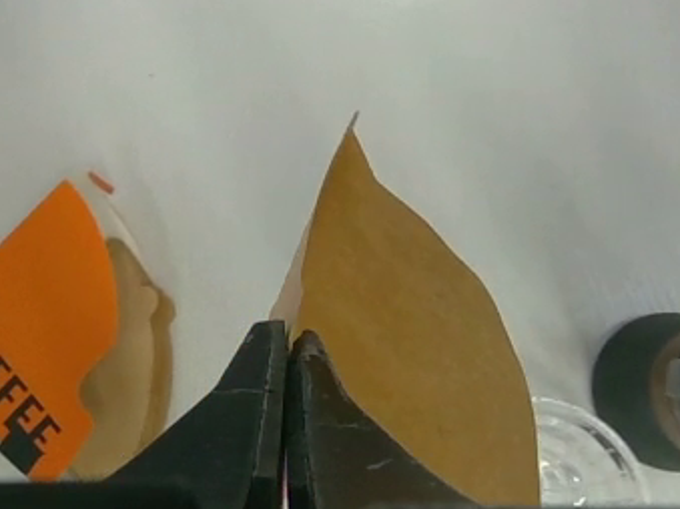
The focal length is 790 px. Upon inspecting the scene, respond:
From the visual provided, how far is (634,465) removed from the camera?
46.6cm

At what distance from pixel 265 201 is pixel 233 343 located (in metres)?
0.092

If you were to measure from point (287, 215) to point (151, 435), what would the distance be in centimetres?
15.9

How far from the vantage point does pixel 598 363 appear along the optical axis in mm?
471

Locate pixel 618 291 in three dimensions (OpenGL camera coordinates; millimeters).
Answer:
(166, -22, -482)

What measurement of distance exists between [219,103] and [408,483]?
453 millimetres

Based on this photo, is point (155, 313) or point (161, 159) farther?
point (161, 159)

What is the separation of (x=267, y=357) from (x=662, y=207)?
42.1 cm

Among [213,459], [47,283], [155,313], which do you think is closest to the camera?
[213,459]

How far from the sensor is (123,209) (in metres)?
0.499

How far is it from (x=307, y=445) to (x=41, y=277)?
38.2cm

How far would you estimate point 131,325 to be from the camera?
0.455m

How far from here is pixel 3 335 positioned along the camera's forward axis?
43.1 cm

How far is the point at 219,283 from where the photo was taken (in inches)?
19.27

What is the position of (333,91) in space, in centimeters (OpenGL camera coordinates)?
(-0.5, 10.5, -50.7)

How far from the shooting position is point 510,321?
1.577ft

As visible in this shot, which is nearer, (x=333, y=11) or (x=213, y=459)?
(x=213, y=459)

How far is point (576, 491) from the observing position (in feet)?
1.520

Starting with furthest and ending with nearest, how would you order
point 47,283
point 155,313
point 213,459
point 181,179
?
point 181,179
point 155,313
point 47,283
point 213,459

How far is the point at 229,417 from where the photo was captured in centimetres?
9.7

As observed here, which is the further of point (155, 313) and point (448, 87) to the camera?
point (448, 87)

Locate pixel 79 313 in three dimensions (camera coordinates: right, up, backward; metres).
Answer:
(-0.146, -0.033, -0.427)

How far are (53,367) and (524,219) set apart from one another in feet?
0.958
